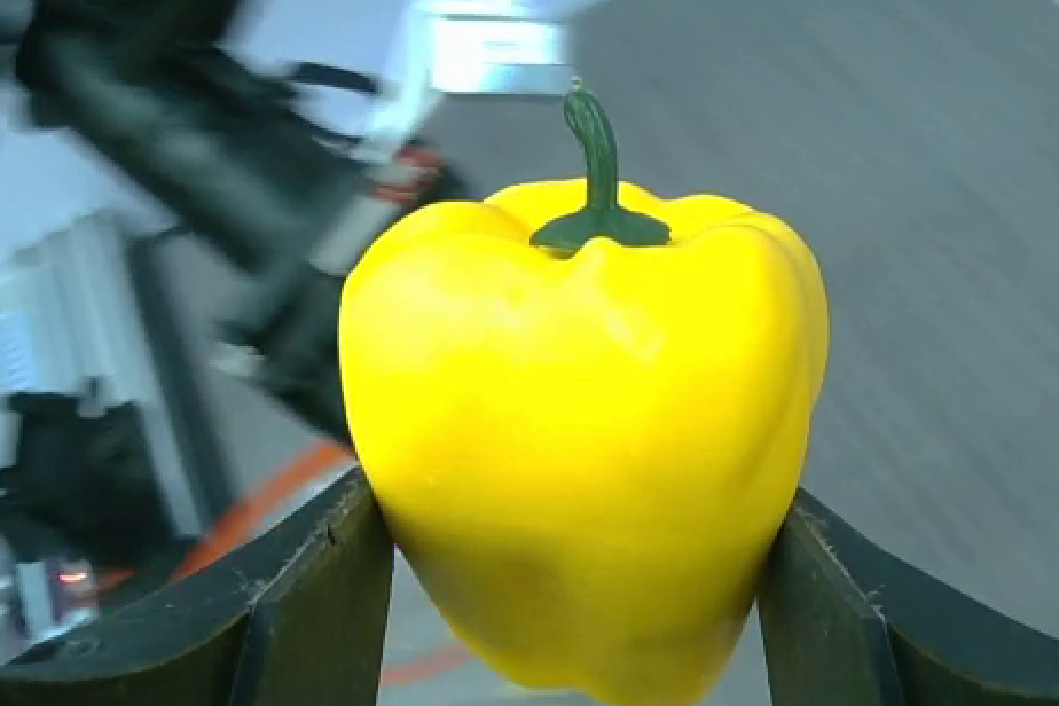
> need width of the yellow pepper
0.067 metres
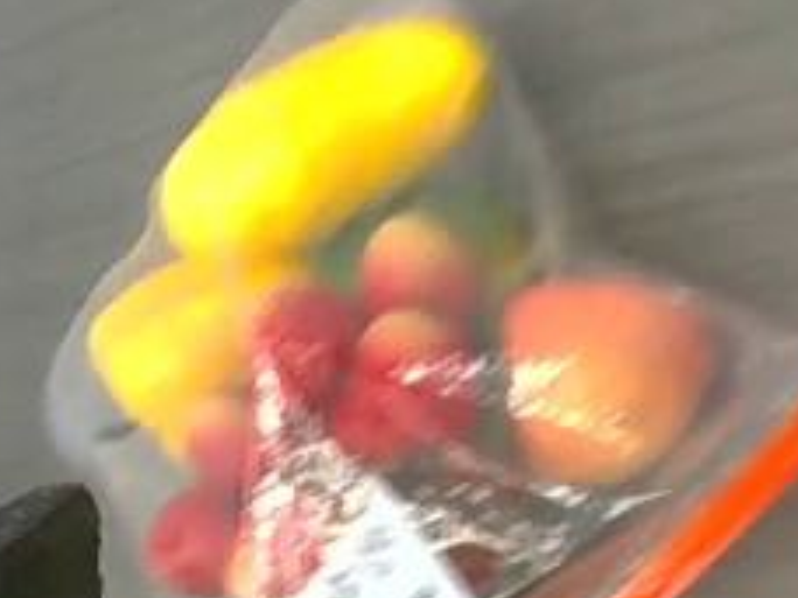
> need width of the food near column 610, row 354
0.056 metres
